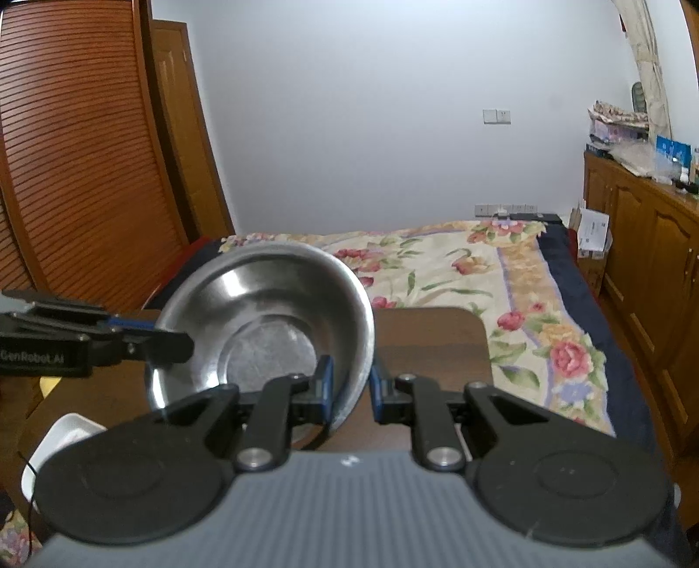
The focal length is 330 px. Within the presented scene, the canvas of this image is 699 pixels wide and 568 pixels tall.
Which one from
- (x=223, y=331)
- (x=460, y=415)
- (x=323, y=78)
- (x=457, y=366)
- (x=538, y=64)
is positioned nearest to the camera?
(x=460, y=415)

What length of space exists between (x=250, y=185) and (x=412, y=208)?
1176 mm

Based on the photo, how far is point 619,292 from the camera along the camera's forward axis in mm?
1236

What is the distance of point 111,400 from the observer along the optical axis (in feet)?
1.130

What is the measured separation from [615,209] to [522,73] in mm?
925

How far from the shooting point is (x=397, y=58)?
1.536 meters

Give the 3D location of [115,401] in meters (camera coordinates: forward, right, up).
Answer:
(0.342, -0.332, -0.158)

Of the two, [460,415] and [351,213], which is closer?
[460,415]

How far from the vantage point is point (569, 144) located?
4.909ft

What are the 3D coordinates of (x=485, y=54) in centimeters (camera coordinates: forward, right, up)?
(138.1, 76.1, 134.2)

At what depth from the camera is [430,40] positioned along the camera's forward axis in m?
1.423

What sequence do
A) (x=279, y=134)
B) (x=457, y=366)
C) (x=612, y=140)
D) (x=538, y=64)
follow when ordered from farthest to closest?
(x=279, y=134), (x=538, y=64), (x=612, y=140), (x=457, y=366)

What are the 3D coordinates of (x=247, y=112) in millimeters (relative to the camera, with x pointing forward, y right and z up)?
(1920, -726, 1212)

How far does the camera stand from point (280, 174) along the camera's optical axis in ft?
6.953

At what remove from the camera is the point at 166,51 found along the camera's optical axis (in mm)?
1471

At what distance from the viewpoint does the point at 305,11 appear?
4.781 feet

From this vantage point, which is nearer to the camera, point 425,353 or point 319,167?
point 425,353

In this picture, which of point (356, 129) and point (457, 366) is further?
point (356, 129)

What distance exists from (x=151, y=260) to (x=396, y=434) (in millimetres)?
1227

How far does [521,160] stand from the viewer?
1.659 m

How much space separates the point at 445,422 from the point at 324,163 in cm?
212.0

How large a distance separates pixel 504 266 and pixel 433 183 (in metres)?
1.097

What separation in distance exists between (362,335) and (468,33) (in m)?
2.017
